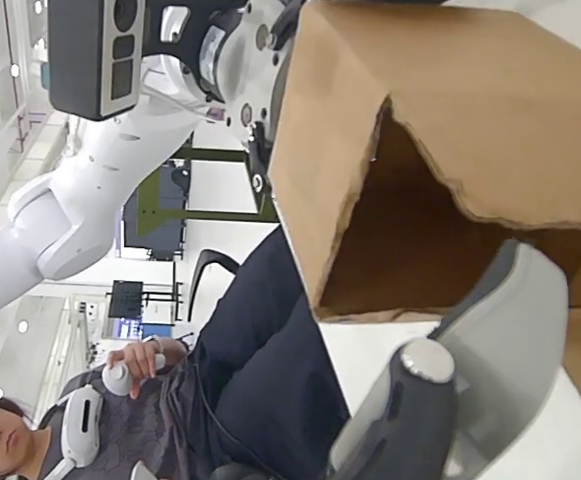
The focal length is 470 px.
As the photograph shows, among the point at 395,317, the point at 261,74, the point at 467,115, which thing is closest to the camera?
the point at 467,115

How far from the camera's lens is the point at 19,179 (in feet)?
20.68

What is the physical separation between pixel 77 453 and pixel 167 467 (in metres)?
0.20

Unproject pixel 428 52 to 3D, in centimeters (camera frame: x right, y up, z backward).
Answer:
(3.9, 5.5, -14.5)

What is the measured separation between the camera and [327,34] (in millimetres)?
154

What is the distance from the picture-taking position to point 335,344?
1.236 ft

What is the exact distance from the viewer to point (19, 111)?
6.69m

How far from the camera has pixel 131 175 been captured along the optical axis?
1.402ft

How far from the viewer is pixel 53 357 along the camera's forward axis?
5223 mm

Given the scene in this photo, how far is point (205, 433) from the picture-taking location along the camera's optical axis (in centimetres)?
89.4

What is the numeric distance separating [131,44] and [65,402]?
3.284 ft

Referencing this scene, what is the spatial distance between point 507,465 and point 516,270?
0.14 meters

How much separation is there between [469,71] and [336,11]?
0.177 feet

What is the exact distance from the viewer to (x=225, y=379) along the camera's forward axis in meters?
0.92

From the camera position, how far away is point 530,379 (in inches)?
3.37

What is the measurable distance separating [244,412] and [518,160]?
0.76 metres

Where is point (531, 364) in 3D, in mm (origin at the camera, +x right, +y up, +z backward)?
(38, -20, -86)

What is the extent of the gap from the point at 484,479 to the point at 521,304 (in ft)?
0.50

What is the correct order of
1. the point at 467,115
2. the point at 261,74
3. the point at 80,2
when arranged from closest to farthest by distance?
1. the point at 467,115
2. the point at 80,2
3. the point at 261,74

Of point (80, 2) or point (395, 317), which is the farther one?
point (80, 2)

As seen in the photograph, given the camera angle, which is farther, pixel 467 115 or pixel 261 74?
pixel 261 74

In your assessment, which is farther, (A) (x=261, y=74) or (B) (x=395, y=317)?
(A) (x=261, y=74)

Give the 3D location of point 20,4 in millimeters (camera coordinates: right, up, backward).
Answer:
(-4073, 3605, -6173)
